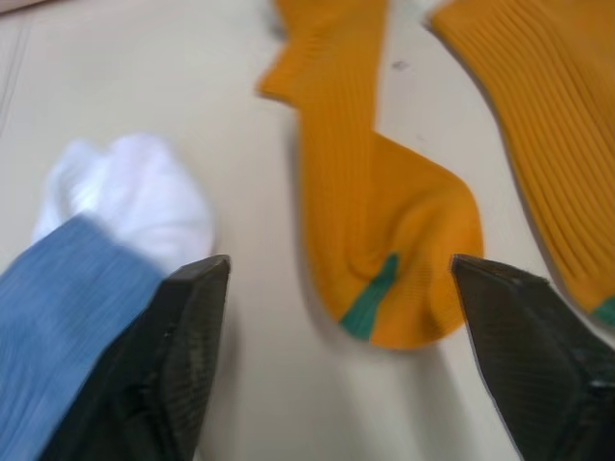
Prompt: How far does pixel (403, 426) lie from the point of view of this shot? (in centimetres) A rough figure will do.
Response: 12cm.

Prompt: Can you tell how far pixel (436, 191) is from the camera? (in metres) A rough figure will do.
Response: 0.14m.

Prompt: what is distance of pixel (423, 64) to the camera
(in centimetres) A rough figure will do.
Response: 19cm.

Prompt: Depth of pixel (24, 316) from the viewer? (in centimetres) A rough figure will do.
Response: 14cm.

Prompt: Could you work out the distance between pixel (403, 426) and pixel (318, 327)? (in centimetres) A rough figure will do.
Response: 4cm.

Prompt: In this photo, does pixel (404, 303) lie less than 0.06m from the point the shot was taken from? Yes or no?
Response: No.

